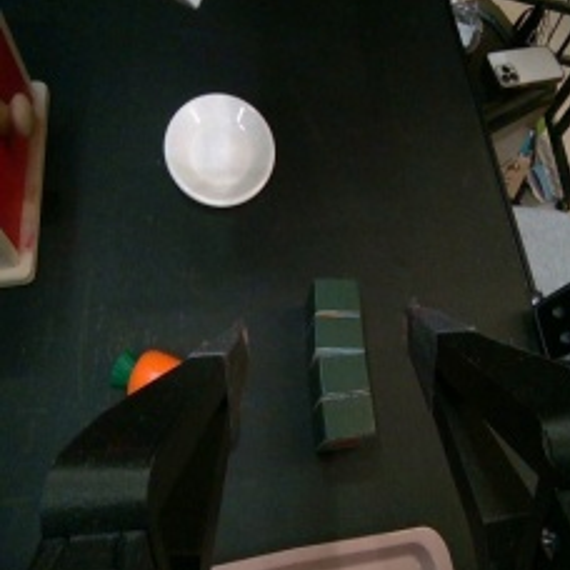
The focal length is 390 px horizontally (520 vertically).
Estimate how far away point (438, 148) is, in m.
0.420
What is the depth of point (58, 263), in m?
0.301
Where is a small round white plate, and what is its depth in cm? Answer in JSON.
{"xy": [218, 148], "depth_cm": 36.1}
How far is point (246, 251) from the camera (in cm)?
33.5
